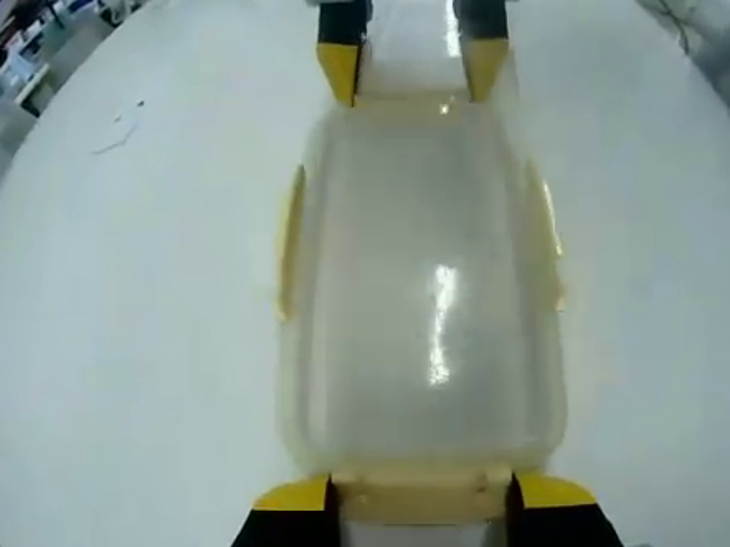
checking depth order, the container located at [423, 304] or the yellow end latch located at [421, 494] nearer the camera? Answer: The yellow end latch
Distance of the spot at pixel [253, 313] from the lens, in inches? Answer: 6.2 inches
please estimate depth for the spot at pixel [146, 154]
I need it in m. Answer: 0.235 meters
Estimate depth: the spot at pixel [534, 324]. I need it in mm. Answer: 121 millimeters
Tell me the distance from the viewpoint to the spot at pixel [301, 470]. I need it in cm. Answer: 12.5 centimeters
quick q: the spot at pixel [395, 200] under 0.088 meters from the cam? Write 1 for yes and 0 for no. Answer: 0
